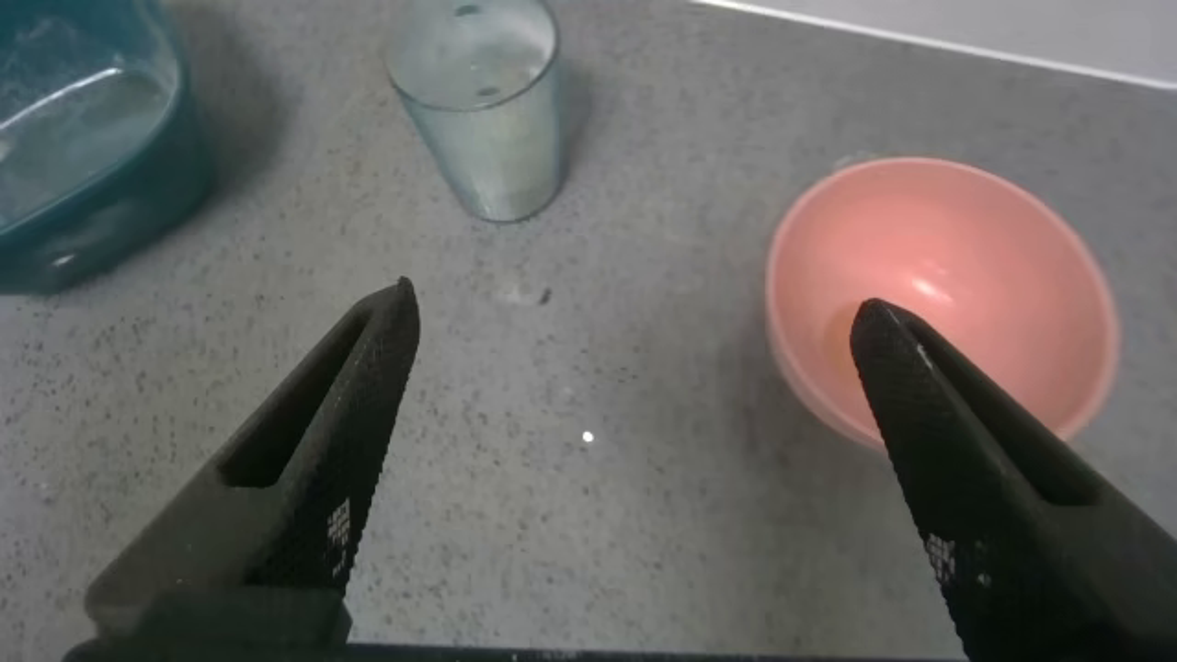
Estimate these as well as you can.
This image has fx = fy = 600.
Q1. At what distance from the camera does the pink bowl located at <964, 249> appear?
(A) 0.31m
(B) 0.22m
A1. (A)

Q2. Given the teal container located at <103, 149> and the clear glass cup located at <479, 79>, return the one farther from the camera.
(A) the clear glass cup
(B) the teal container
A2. (B)

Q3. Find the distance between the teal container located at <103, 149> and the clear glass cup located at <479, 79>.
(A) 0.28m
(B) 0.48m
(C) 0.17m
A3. (A)

